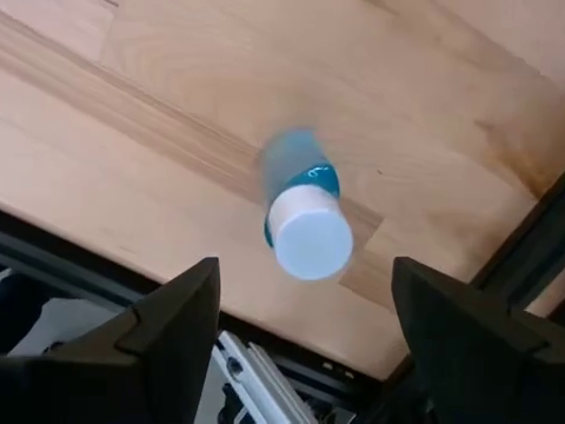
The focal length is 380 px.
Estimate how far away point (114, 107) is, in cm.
17.9
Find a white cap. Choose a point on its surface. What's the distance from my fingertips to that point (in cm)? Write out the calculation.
Where the fingertips would meet: at (312, 275), depth ~ 10.9 cm
White cap: at (308, 227), depth ~ 10.4 cm
Forward = object depth - fingertip depth = 10.4 - 10.9 = -0.5 cm
Right of the fingertips ~ -0.1 cm
Down from the fingertips ~ -1.4 cm
Straight-line distance = sqrt(forward**2 + right**2 + down**2) = sqrt((-0.5)**2 + (-0.1)**2 + (-1.4)**2) = 1.5 cm
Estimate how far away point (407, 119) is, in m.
0.181
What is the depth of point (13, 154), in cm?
18.8
